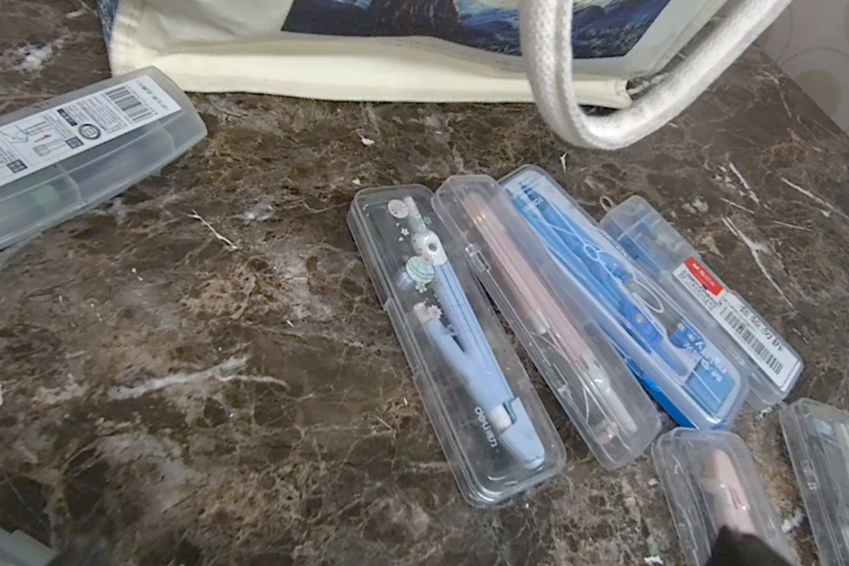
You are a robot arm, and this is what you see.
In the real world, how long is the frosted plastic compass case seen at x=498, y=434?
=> around 136 mm
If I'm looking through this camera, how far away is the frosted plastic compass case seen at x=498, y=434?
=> around 229 mm
